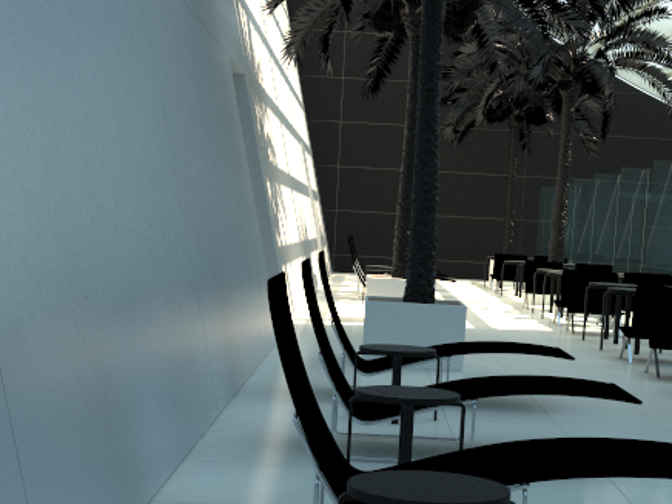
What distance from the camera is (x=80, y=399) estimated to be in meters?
5.39

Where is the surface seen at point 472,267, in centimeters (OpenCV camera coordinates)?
(388, 47, 3830)

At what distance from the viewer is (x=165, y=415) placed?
7.26 m

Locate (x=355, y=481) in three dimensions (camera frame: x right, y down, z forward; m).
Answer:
(0.07, 0.78, 4.51)

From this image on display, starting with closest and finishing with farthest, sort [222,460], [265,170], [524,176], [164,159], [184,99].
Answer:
[222,460] → [164,159] → [184,99] → [265,170] → [524,176]

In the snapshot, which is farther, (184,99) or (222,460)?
(184,99)

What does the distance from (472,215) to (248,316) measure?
26098 millimetres

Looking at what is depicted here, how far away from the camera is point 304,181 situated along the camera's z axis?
30015 mm

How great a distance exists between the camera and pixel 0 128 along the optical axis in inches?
196

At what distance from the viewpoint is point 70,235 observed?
5769mm

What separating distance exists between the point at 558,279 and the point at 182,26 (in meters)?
13.1

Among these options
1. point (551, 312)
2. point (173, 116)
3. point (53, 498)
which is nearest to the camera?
point (53, 498)

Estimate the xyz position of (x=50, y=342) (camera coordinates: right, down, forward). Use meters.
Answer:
(-1.08, 0.35, 5.08)

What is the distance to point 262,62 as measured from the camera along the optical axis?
22.0m

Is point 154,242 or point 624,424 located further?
point 624,424

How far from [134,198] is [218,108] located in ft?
19.0

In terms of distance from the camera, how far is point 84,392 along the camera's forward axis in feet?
18.0

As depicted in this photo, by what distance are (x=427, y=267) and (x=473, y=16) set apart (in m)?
6.47

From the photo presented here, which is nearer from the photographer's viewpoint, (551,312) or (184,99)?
(184,99)

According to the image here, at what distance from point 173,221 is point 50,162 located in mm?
3231

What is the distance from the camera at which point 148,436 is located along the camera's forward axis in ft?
21.9

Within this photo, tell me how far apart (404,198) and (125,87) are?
11.7 meters

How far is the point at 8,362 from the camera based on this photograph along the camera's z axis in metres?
4.48
